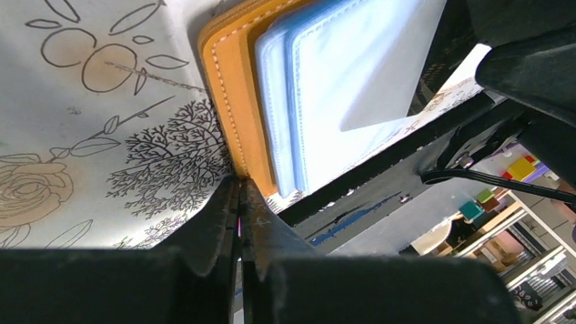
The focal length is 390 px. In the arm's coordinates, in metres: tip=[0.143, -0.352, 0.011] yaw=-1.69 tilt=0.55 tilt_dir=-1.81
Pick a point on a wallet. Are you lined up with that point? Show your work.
Wallet: at (228, 35)
Where the gripper would land: (234, 179)
Gap right in the picture ≈ -0.003 m
Gap up in the picture ≈ 0.074 m
Picture right, in the arm's axes = (cos(yaw), sin(yaw)) = (cos(-1.69), sin(-1.69)) = (-0.119, -0.993)
Picture up, in the arm's axes = (-sin(yaw), cos(yaw)) = (0.993, -0.119)
Move = gap right × picture right + gap up × picture up = -0.003 × (-0.119, -0.993) + 0.074 × (0.993, -0.119) = (0.074, -0.006) m
Goal = tip + move = (0.143, -0.352) + (0.074, -0.006) = (0.217, -0.358) m
Length of the move = √(0.074² + (-0.006)²) = 0.074 m
Lined up (within 0.02 m)? 0.074 ≥ 0.02, so no
